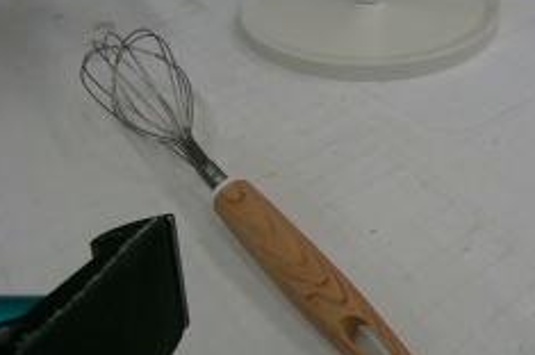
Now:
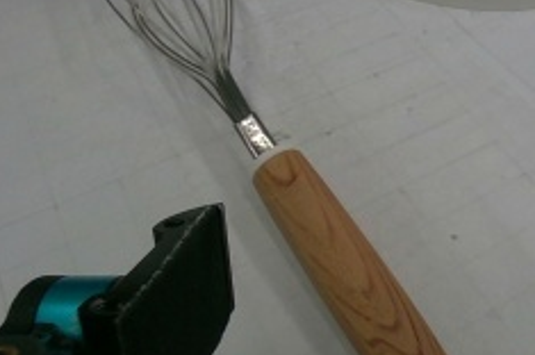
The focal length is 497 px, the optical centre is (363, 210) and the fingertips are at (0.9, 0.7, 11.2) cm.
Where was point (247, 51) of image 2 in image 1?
[205, 128]
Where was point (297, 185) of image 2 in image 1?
[245, 201]
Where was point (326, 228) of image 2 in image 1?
[269, 225]
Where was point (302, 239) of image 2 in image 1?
[252, 236]
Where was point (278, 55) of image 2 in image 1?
[230, 128]
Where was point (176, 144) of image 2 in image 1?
[153, 196]
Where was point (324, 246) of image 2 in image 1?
[268, 238]
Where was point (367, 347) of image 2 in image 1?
[305, 301]
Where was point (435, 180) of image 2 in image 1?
[356, 196]
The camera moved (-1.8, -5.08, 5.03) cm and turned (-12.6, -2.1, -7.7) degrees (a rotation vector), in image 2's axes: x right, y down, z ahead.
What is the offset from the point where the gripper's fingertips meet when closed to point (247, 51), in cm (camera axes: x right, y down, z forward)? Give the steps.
Same point in image 1: (205, 128)
Lens distortion: small
With the camera's turn undone = (205, 128) rotated by (12.6, 2.1, 7.7) degrees = (236, -10)
Shift in y = -10 - 51 = -61 px
Pixels from centre = -10 - 210 = -220 px
Depth = (focal length * move down - pixels from centre * move ahead) / shift = (497 * (-5.08) - (-220) * 5.03) / (-61) = (-2524.76 - (-1106.6)) / (-61) = -1418.16 / (-61) = 23.2 cm
Right of the camera = (x - centre x) * depth / focal length = (247 - 363) * 23.2 / 497 = -5.4 cm
Down from the camera = (y - centre y) * depth / focal length = (51 - 210) * 23.2 / 497 = -7.4 cm
Offset = (right, down, depth) - fingertips = (-5.4, -7.4, 23.2) - (0.9, 0.7, 11.2) = (-6.3, -8.1, 12.0) cm
Is that point where the fingertips would close? no
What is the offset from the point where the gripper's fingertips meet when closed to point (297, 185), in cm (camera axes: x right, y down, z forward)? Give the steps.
Same point in image 1: (245, 201)
Lens distortion: small
With the camera's turn undone = (245, 201) rotated by (12.6, 2.1, 7.7) degrees = (270, 75)
Shift in y = 75 - 185 = -110 px
Pixels from centre = 75 - 210 = -135 px
Depth = (focal length * move down - pixels from centre * move ahead) / shift = (497 * (-5.08) - (-135) * 5.03) / (-110) = (-2524.76 - (-679.05)) / (-110) = -1845.71 / (-110) = 16.8 cm
Right of the camera = (x - centre x) * depth / focal length = (297 - 363) * 16.8 / 497 = -2.2 cm
Down from the camera = (y - centre y) * depth / focal length = (185 - 210) * 16.8 / 497 = -0.8 cm
Offset = (right, down, depth) - fingertips = (-2.2, -0.8, 16.8) - (0.9, 0.7, 11.2) = (-3.1, -1.5, 5.6) cm
Is that point where the fingertips would close? no
